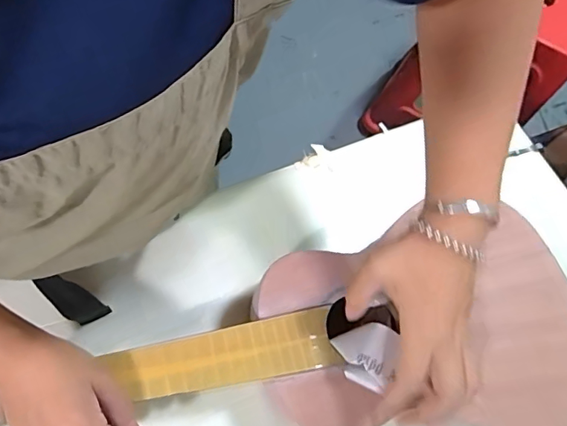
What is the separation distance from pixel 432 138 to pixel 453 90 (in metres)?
0.038

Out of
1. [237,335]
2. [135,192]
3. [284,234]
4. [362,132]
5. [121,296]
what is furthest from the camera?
[362,132]

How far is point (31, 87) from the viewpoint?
0.136 meters

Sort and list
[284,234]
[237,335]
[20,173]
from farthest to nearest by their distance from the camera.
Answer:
[284,234] > [237,335] > [20,173]

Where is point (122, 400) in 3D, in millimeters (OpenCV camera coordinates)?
(-121, 141, 330)

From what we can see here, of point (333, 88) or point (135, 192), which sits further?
point (333, 88)

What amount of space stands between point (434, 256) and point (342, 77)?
4.359 feet

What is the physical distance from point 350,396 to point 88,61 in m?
0.320

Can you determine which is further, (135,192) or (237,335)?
(237,335)

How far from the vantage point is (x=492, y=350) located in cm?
40.7

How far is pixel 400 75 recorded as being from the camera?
143.8 cm

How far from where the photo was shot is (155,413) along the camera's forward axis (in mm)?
398

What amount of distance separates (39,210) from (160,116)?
0.067 m

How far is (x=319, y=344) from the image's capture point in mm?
384

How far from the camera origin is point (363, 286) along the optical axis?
34.3 cm

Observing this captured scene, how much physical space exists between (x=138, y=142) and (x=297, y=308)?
10.27 inches

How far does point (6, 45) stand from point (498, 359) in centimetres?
41.0

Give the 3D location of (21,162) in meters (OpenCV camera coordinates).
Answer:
(-0.092, -0.018, 0.148)

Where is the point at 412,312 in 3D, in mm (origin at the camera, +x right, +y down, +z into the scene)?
(84, 67, 333)

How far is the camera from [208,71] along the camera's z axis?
0.170 meters

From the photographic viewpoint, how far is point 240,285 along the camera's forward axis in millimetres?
462

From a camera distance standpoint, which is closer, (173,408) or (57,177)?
(57,177)

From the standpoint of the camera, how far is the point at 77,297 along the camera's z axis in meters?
0.362
